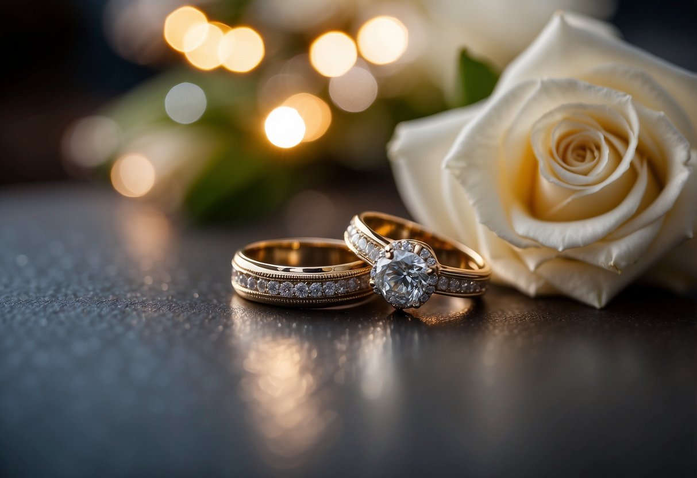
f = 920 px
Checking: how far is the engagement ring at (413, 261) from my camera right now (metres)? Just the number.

0.136

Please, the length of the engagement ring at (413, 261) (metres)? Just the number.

0.023

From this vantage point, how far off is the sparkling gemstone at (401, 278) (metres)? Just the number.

0.135

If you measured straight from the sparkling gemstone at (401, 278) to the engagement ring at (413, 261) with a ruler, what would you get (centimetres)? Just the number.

0.3

